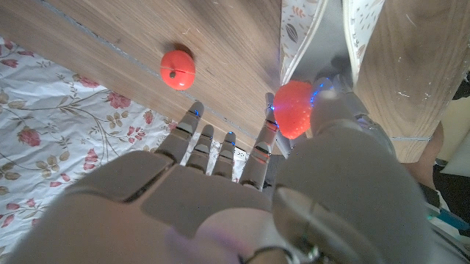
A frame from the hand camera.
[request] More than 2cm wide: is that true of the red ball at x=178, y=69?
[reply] Yes
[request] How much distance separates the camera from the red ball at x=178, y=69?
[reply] The red ball at x=178, y=69 sits about 25.9cm away.
